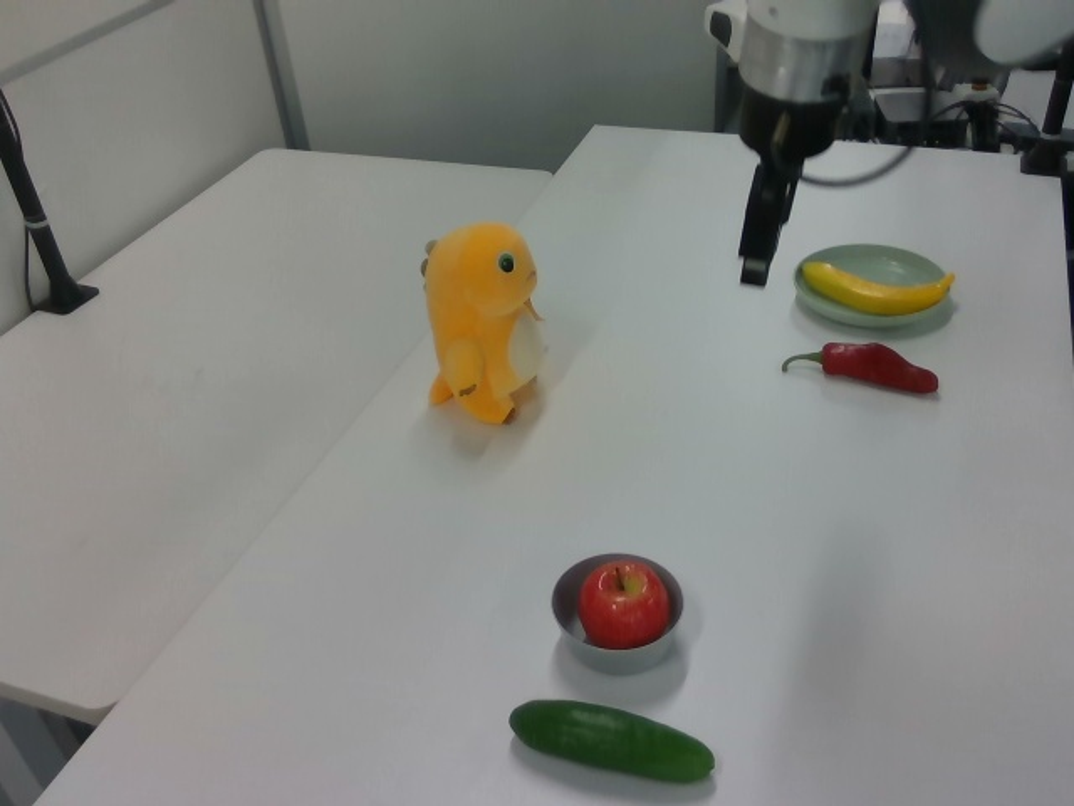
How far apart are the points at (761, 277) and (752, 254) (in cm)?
4.8
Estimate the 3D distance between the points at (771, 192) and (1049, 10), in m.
0.23
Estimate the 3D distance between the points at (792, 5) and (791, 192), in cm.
16.0
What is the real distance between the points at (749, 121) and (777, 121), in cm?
2.6
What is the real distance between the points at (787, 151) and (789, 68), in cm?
7.3
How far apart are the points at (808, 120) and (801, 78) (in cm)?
4.0
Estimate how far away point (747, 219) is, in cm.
78.6
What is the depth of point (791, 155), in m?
0.77
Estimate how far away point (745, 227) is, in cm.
79.1
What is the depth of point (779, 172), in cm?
78.4
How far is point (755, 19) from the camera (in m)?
0.71
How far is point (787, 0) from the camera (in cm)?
68.7
